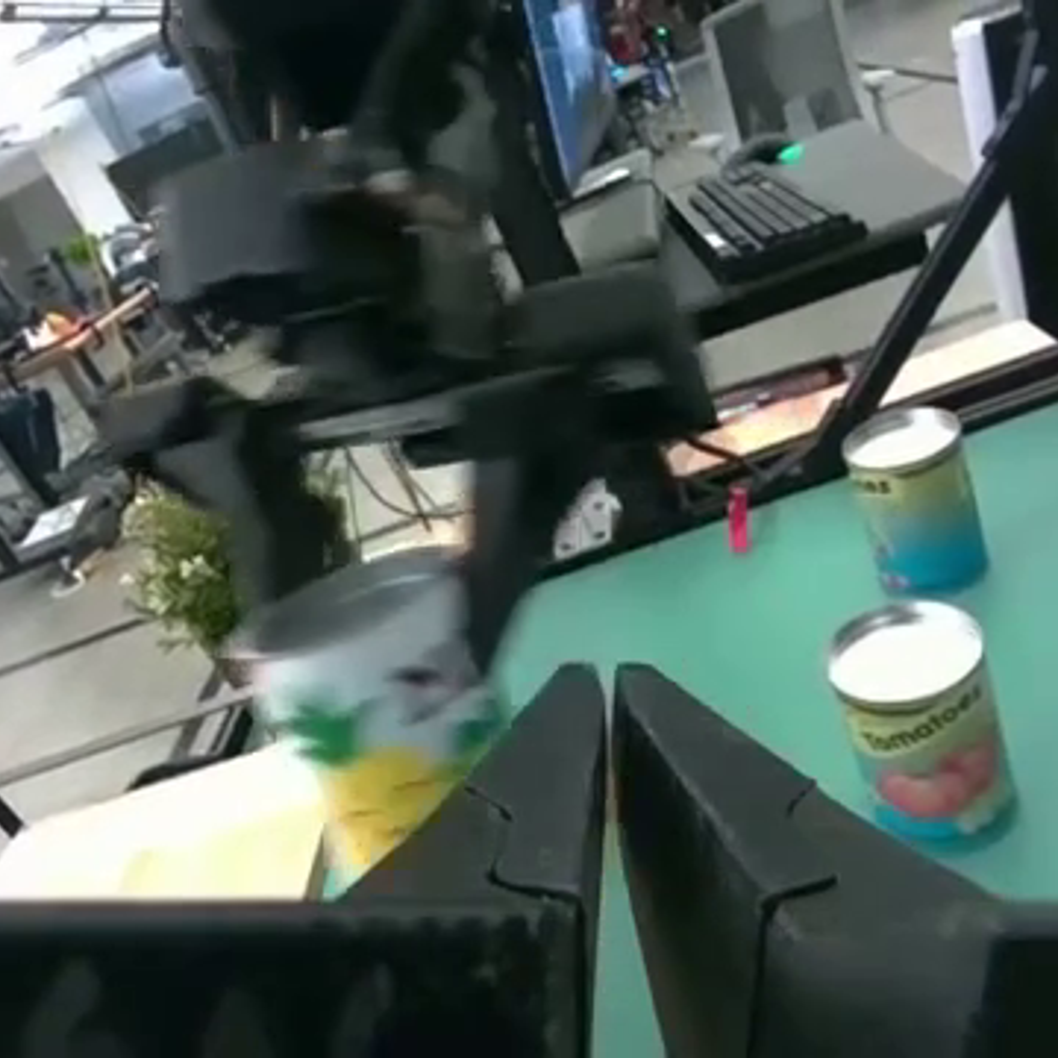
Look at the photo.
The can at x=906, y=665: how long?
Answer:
around 10.8 cm
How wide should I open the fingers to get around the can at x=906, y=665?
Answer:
around 6.2 cm
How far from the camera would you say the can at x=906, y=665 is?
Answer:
around 41.4 cm
